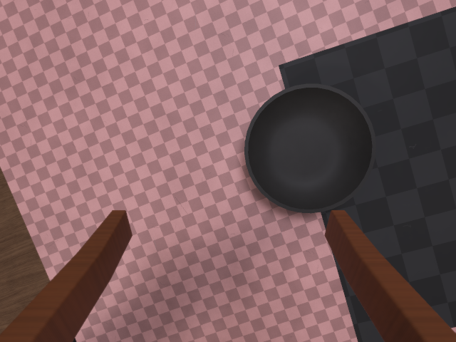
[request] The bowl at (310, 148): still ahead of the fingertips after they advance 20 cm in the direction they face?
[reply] no
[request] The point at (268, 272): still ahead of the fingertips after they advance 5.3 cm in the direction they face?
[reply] yes
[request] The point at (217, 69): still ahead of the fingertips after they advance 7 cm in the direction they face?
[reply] yes
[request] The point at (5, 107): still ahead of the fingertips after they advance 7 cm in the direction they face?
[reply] yes
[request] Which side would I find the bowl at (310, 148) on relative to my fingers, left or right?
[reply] Measured against the claw, the bowl at (310, 148) lies right.
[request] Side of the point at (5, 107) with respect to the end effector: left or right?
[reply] From the hand's current position, the point at (5, 107) is to the left.
